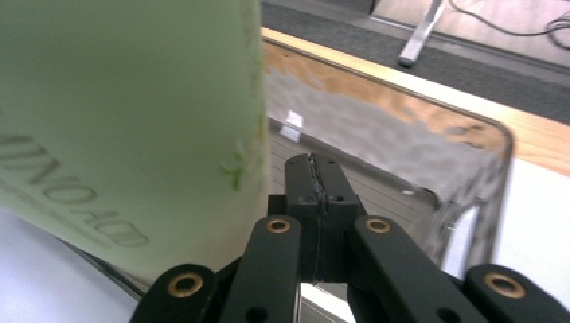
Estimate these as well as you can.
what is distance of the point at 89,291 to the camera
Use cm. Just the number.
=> 17.4
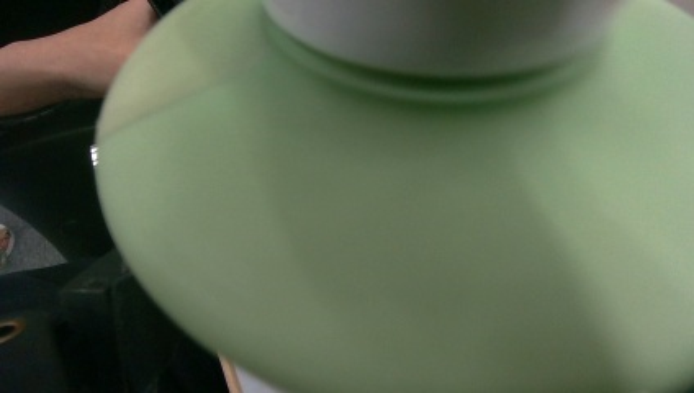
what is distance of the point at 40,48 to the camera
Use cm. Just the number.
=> 32.9
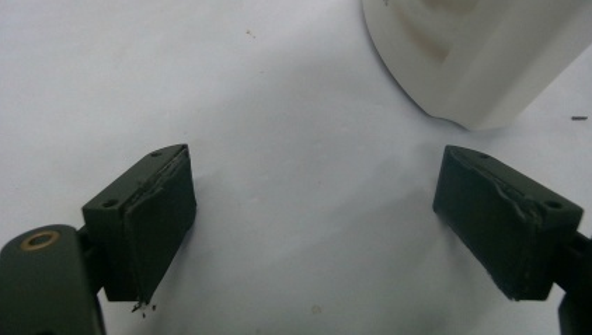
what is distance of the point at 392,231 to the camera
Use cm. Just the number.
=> 10.2
